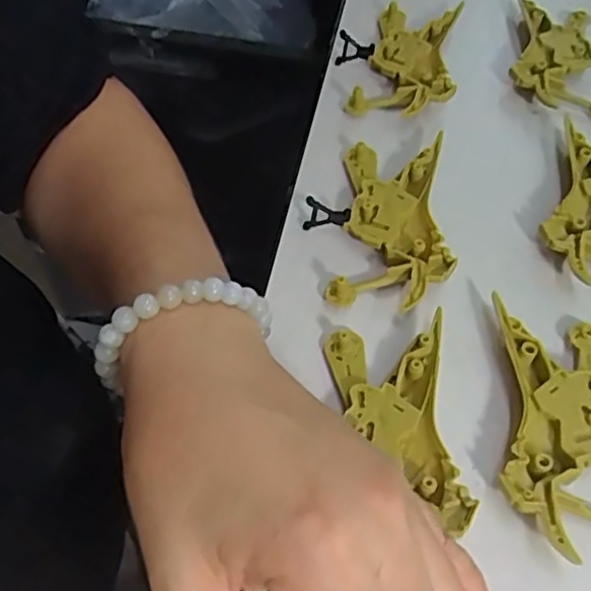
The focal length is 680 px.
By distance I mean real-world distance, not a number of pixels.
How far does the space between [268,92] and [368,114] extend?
0.846ft

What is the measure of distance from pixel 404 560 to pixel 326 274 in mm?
156

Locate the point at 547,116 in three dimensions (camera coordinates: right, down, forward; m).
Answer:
(0.138, -0.098, 0.364)

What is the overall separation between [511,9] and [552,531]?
32.7 cm

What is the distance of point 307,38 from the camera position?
2.551ft

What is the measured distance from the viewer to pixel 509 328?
27.7 cm

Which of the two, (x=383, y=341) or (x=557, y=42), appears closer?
(x=383, y=341)

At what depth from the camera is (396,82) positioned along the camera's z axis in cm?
37.0

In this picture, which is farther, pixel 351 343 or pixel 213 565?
pixel 351 343

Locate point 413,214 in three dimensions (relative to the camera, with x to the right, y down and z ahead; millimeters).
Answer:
(54, -37, 309)

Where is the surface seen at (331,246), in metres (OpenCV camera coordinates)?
(0.017, -0.023, 0.314)

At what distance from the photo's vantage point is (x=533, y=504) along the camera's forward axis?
0.235 m

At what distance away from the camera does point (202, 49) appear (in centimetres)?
60.4

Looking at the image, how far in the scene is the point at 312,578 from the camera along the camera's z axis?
0.151m

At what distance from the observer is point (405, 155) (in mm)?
355

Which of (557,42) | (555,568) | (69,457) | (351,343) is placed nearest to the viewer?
(555,568)

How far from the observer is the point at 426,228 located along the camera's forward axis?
0.305 metres

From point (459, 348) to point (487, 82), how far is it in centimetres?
17.9

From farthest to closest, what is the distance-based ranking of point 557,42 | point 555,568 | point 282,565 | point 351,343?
1. point 557,42
2. point 351,343
3. point 555,568
4. point 282,565

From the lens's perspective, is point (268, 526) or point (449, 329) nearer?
point (268, 526)

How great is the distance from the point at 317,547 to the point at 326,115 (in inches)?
10.41

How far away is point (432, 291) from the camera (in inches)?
12.02
